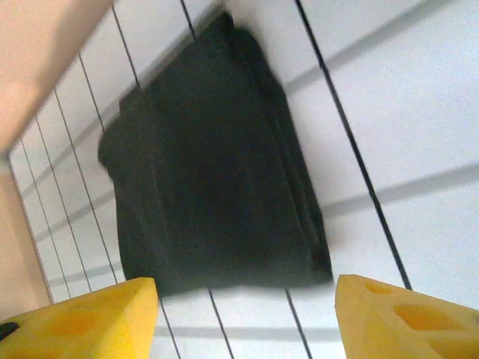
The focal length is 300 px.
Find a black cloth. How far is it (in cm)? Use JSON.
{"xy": [200, 155], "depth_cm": 26.2}
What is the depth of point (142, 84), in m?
0.336
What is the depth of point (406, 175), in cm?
19.1
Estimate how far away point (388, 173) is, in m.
0.198
